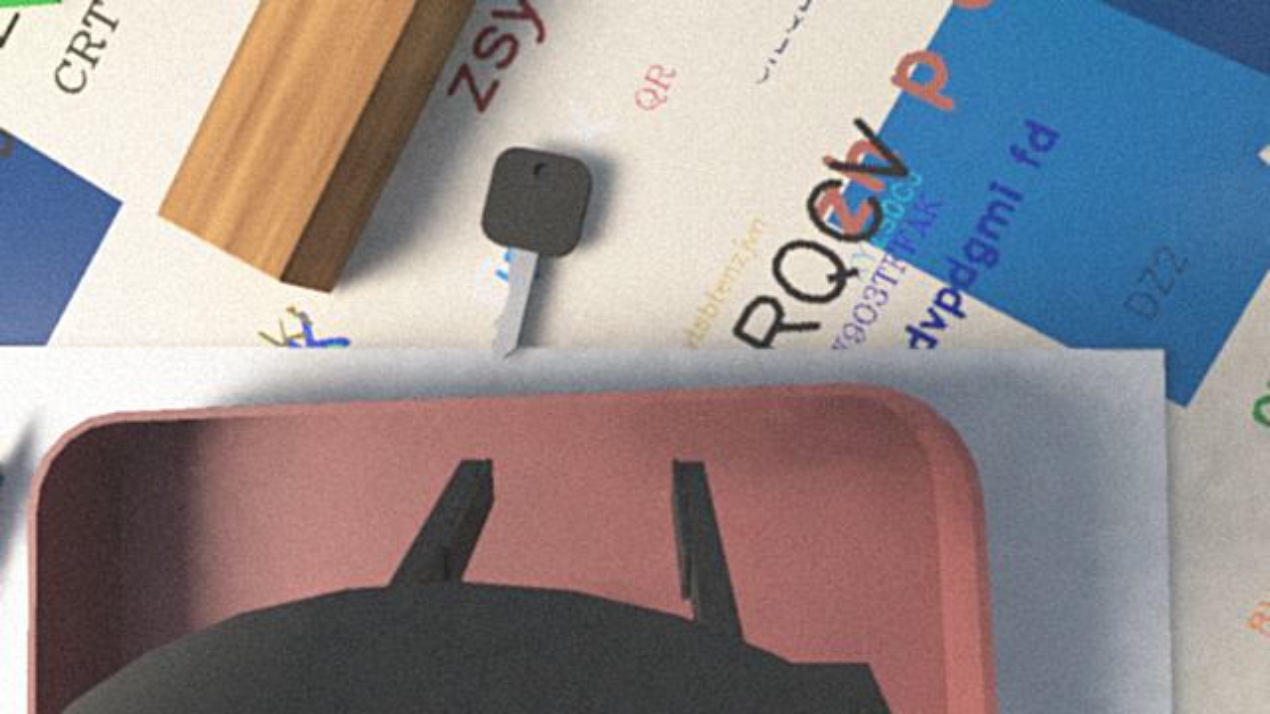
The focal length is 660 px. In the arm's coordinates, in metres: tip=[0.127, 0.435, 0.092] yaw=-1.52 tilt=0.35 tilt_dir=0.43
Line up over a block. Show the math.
Block: pixel (310, 129)
Going straight down, the gripper lands at: (601, 467)
Gap right in the picture ≈ -0.065 m
Gap up in the picture ≈ 0.075 m
Picture right, in the arm's axes = (cos(yaw), sin(yaw)) = (cos(-1.52), sin(-1.52)) = (0.051, -0.999)
Picture up, in the arm's axes = (-sin(yaw), cos(yaw)) = (0.999, 0.051)
Move = gap right × picture right + gap up × picture up = -0.065 × (0.051, -0.999) + 0.075 × (0.999, 0.051) = (0.072, 0.069) m
Goal = tip + move = (0.127, 0.435) + (0.072, 0.069) = (0.199, 0.504) m
Length of the move = √(0.072² + 0.069²) = 0.100 m
Lined up to begin with (within 0.02 m)? 0.100 ≥ 0.02, so no
